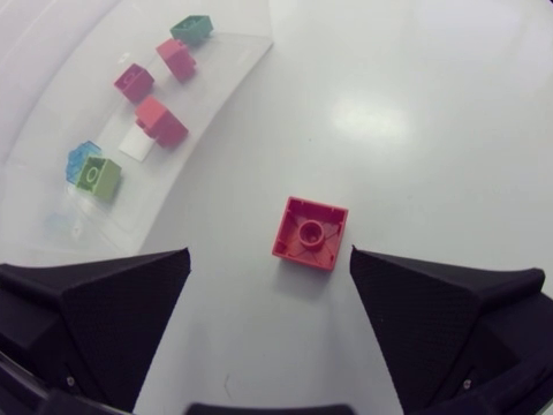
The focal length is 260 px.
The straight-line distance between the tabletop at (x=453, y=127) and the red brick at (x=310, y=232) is 13cm.
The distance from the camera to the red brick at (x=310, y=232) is 13cm.
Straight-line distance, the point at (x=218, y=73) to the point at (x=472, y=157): 21cm.
